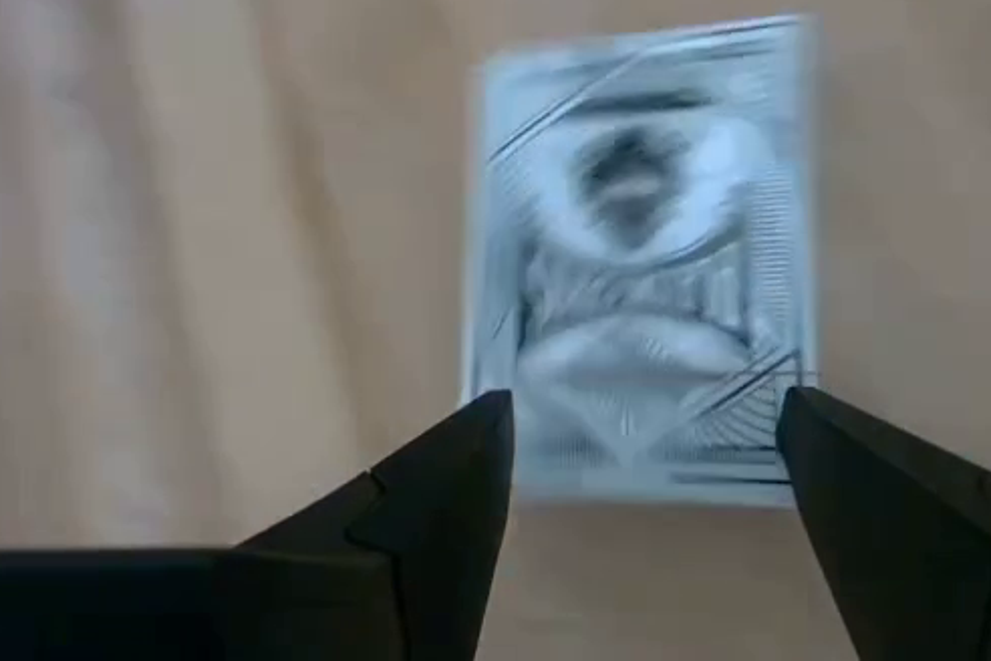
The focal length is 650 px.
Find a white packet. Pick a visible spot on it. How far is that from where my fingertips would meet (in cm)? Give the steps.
Where the fingertips would meet: at (648, 413), depth ≈ 10.9 cm
White packet: at (637, 254), depth ≈ 11.8 cm
Ahead = object depth - fingertip depth = 11.8 - 10.9 = 0.9 cm
Right of the fingertips ≈ -0.1 cm
Down from the fingertips ≈ -2.7 cm
Distance = √(ahead² + right² + down²) = √(0.9² + (-0.1)² + (-2.7)²) = 2.8 cm
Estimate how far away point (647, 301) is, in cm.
11.7
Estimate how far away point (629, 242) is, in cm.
11.9
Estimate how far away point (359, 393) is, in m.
0.136
